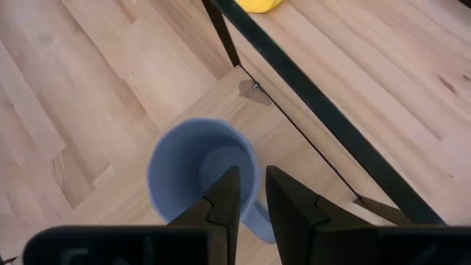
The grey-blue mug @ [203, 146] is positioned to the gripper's left.
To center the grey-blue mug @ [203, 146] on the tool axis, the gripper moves 0.044 m left and 0.043 m down.
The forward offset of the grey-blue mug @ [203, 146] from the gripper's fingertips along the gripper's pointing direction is 0.132 m.
